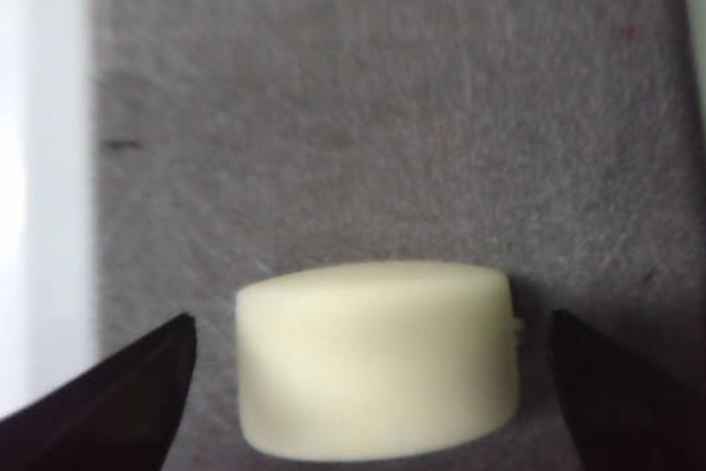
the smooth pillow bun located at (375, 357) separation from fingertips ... 1 cm
